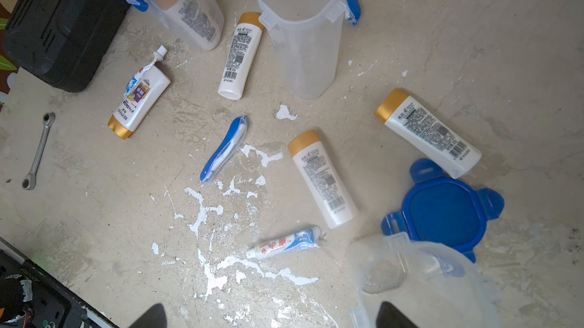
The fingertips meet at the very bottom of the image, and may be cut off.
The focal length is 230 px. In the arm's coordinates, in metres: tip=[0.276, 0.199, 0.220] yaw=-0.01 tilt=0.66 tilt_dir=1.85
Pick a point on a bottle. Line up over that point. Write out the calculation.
Bottle: at (401, 112)
Where the gripper would land: (304, 256)
Gap right in the image ≈ 0.119 m
Gap up in the image ≈ 0.162 m
Image right, in the arm's axes = (cos(yaw), sin(yaw)) = (cos(-0.01), sin(-0.01)) = (1.000, -0.010)
Image up, in the arm's axes = (-sin(yaw), cos(yaw)) = (0.010, 1.000)
Move = gap right × image right + gap up × image up = 0.119 × (1.000, -0.010) + 0.162 × (0.010, 1.000) = (0.121, 0.161) m
Target = tip + move = (0.276, 0.199) + (0.121, 0.161) = (0.397, 0.360) m
Length of the move = √(0.121² + 0.161²) = 0.201 m
Lined up to begin with (within 0.02 m)? 0.201 ≥ 0.02, so no
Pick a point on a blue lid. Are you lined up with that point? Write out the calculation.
Blue lid: at (445, 213)
Where the gripper would land: (304, 256)
Gap right in the image ≈ 0.165 m
Gap up in the image ≈ 0.053 m
Image right, in the arm's axes = (cos(yaw), sin(yaw)) = (cos(-0.01), sin(-0.01)) = (1.000, -0.010)
Image up, in the arm's axes = (-sin(yaw), cos(yaw)) = (0.010, 1.000)
Move = gap right × image right + gap up × image up = 0.165 × (1.000, -0.010) + 0.053 × (0.010, 1.000) = (0.166, 0.051) m
Target = tip + move = (0.276, 0.199) + (0.166, 0.051) = (0.442, 0.250) m
Length of the move = √(0.166² + 0.051²) = 0.174 m
Lined up (within 0.02 m)? 0.174 ≥ 0.02, so no
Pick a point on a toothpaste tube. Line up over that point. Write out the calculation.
Toothpaste tube: at (303, 241)
Where the gripper would land: (304, 256)
Gap right in the image ≈ 0.000 m
Gap up in the image ≈ 0.020 m
Image right, in the arm's axes = (cos(yaw), sin(yaw)) = (cos(-0.01), sin(-0.01)) = (1.000, -0.010)
Image up, in the arm's axes = (-sin(yaw), cos(yaw)) = (0.010, 1.000)
Move = gap right × image right + gap up × image up = 0.000 × (1.000, -0.010) + 0.020 × (0.010, 1.000) = (0.000, 0.020) m
Target = tip + move = (0.276, 0.199) + (0.000, 0.020) = (0.276, 0.219) m
Length of the move = √(0.000² + 0.020²) = 0.02000 m
Lined up to begin with (within 0.02 m)? 0.02000 ≥ 0.02, so no
